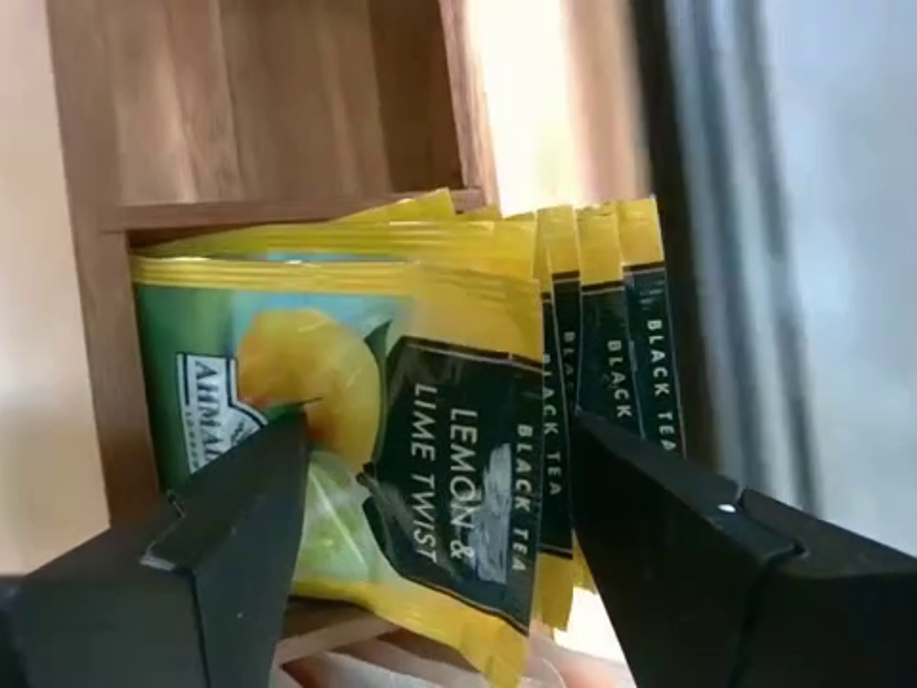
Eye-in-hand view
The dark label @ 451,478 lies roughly 1cm from the fingertips.
